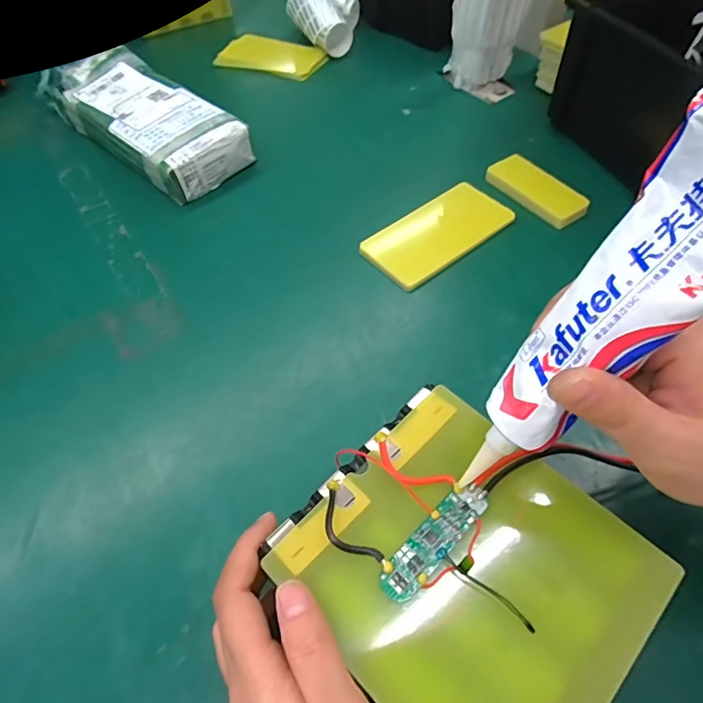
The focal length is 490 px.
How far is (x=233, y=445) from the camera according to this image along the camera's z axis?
1.134 ft

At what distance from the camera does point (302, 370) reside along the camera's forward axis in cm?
37.8

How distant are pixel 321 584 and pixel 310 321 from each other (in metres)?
0.225

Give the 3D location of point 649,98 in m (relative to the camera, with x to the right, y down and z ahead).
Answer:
(0.282, -0.239, 0.461)

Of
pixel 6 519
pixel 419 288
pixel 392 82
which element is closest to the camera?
pixel 6 519

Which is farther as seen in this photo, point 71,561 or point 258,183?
point 258,183

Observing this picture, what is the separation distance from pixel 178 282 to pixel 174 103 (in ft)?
0.737

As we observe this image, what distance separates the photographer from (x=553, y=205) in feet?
1.452

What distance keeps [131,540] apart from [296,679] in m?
0.168

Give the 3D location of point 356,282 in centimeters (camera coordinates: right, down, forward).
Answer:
(0.4, -6.0, 42.8)

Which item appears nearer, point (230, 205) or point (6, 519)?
point (6, 519)

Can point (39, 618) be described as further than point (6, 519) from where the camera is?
No

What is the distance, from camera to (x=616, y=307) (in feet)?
0.551

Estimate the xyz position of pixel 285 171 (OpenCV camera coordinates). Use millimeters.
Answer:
(-70, -191, 517)

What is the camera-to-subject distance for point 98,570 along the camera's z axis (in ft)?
1.000

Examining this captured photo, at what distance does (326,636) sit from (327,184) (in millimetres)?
418

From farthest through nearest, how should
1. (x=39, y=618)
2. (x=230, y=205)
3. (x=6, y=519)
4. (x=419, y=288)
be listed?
(x=230, y=205) → (x=419, y=288) → (x=6, y=519) → (x=39, y=618)

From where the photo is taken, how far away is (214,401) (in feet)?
1.202

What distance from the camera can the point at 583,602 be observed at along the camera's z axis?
21.6 cm

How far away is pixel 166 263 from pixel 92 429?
6.50 inches

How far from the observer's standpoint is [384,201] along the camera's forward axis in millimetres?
492

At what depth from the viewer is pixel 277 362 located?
0.383 metres

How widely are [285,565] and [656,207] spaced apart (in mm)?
211
